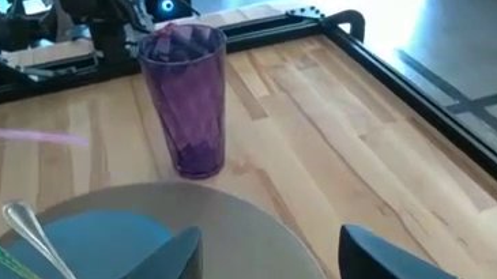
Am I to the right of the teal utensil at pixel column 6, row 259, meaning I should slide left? Yes.
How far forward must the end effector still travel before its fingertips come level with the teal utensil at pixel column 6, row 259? 21.6cm.
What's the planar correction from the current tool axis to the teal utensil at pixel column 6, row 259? 19.9cm left, 13.6cm down.
